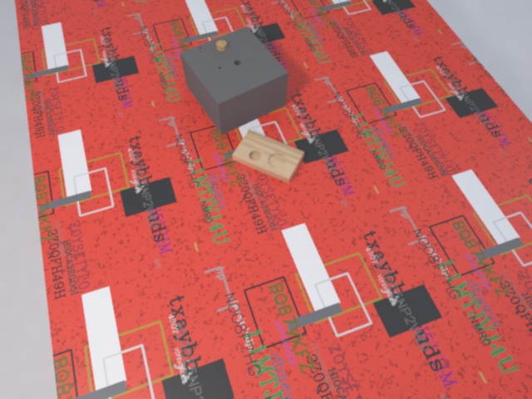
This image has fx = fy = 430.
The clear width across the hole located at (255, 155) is 2.0 cm.
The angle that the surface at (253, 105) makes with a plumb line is 0°.
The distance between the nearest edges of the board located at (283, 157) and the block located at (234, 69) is 2.3 cm.
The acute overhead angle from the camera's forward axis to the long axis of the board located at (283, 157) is 64°.
